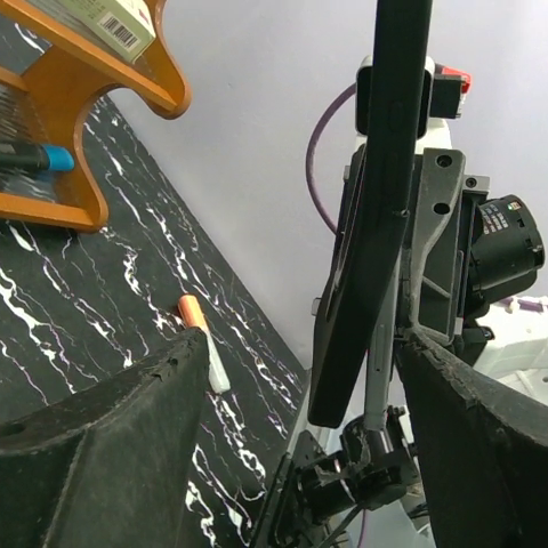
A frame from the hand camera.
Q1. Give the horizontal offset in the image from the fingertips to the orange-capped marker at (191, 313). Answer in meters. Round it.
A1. left 0.14 m

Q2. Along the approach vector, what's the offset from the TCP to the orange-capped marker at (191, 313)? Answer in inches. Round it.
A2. about 10 in

